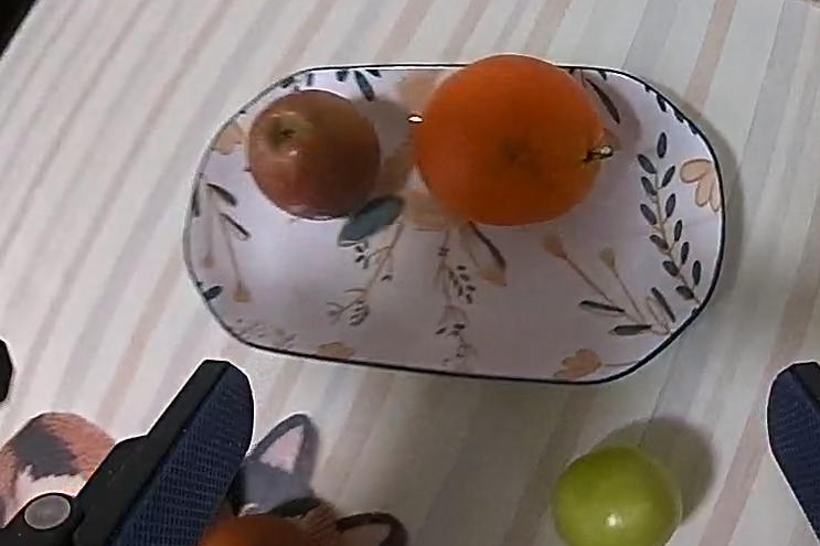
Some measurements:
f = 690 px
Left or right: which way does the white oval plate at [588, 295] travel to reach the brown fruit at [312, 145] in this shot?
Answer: left
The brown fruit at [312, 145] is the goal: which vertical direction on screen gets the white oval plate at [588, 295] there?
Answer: up
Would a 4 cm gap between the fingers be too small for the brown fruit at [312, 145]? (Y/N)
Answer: Y
